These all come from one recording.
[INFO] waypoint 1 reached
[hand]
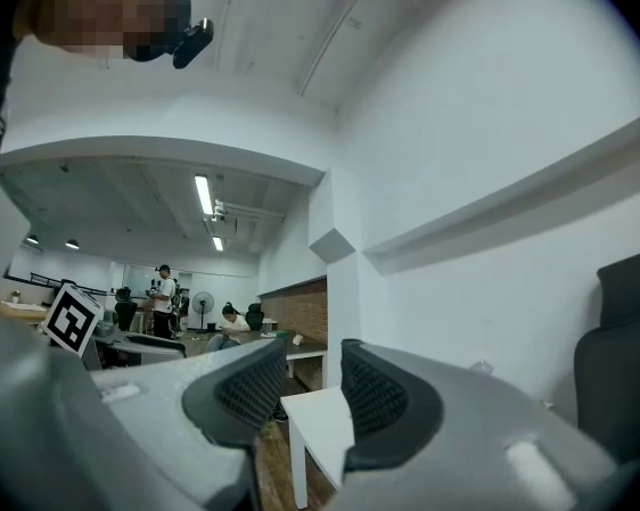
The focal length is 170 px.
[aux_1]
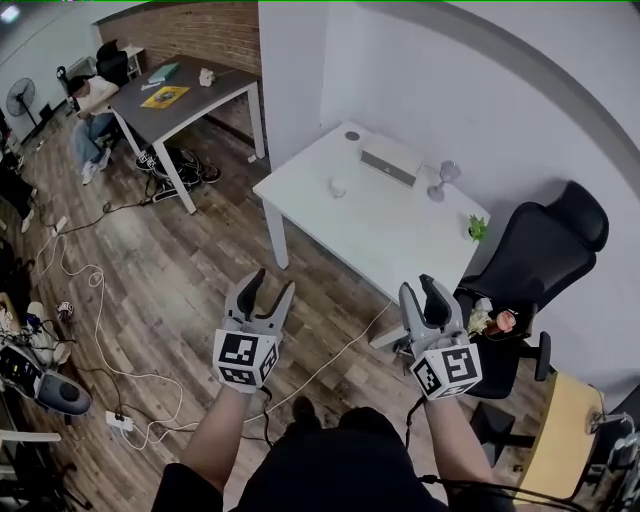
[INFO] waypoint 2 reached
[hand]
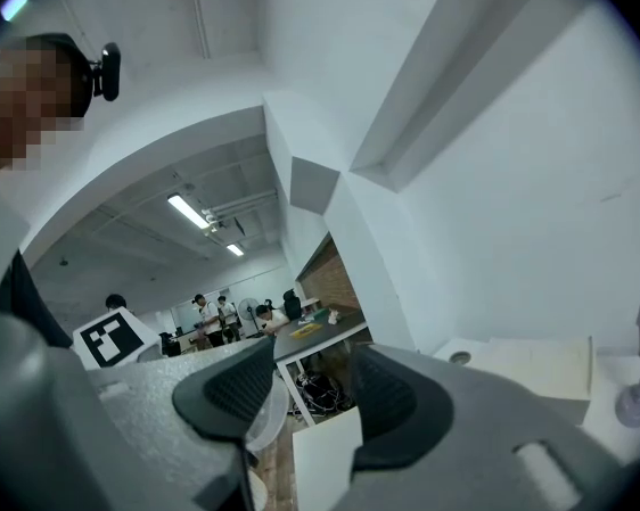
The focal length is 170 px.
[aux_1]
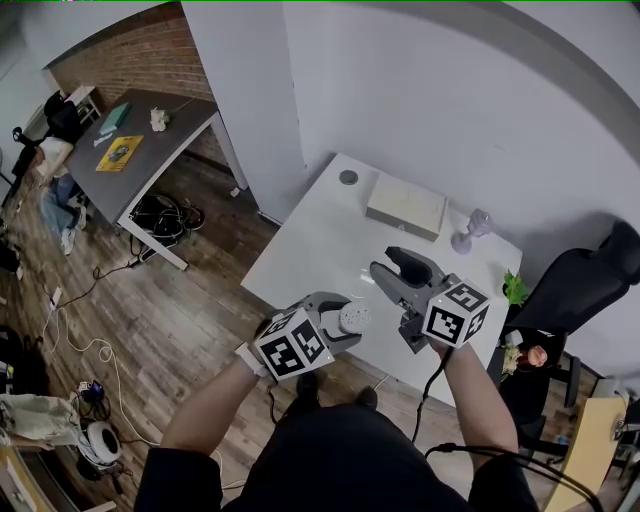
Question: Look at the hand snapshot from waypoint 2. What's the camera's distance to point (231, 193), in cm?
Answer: About 302.2 cm.

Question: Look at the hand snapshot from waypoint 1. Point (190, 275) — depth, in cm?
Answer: About 488.2 cm.

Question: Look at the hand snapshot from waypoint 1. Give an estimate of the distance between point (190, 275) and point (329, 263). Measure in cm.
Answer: About 566.1 cm.

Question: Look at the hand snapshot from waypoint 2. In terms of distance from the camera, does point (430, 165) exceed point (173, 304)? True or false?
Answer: False.

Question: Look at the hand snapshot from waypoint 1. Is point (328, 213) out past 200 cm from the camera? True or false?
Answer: False.

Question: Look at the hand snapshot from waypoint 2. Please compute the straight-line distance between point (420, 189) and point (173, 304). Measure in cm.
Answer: About 635.7 cm.

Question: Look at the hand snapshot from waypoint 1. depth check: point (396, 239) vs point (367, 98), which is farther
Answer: Point (367, 98).

